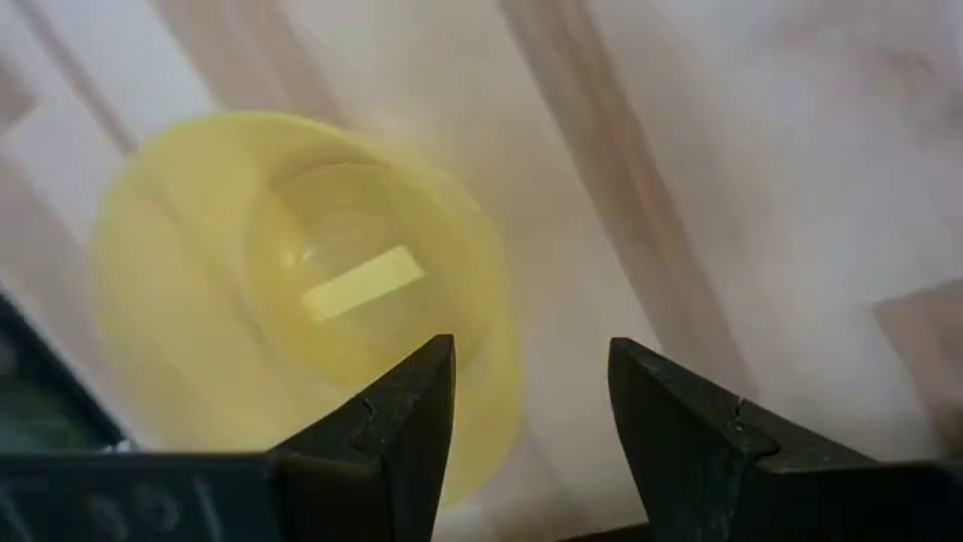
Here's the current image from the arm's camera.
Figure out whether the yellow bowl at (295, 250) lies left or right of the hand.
left
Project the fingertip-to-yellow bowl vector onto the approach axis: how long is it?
6.8 cm
